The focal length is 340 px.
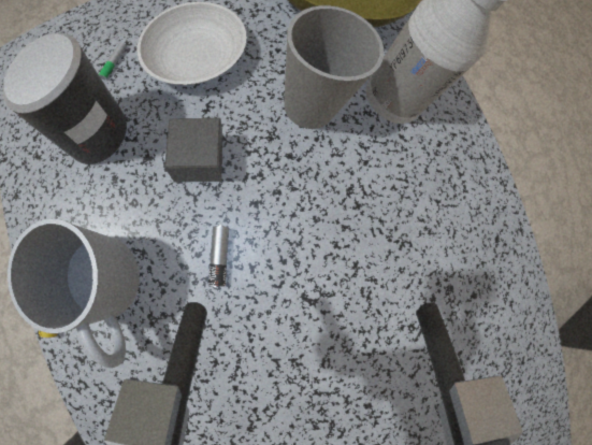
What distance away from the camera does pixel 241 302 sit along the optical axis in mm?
285

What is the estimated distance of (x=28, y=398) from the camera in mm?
882

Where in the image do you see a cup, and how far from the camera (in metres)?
(330, 53), 0.275 metres

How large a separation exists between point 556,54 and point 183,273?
2509mm

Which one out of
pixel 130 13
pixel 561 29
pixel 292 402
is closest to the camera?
pixel 292 402

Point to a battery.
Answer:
(218, 256)

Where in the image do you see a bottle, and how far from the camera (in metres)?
[434,49], 0.221 metres

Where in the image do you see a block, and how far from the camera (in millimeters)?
(195, 149), 256 millimeters

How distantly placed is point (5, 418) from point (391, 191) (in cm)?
155.7

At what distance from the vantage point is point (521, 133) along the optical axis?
1396 millimetres

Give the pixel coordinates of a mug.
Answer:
[67, 282]

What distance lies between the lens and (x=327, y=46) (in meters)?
0.269

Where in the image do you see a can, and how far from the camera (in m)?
(65, 99), 0.180 m

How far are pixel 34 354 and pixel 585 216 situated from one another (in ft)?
8.610

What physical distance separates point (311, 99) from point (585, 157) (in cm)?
210.1

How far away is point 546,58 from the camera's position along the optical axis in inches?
61.52

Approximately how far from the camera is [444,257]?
322 mm

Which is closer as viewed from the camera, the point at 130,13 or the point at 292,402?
the point at 292,402

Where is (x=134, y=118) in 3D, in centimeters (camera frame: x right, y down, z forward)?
(-15.4, -10.1, 29.5)

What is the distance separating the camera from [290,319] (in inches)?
11.37

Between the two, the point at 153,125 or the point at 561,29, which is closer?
the point at 153,125

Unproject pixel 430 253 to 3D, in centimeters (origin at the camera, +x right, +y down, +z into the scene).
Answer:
(13.3, 2.9, 32.0)

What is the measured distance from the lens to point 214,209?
29.4 cm
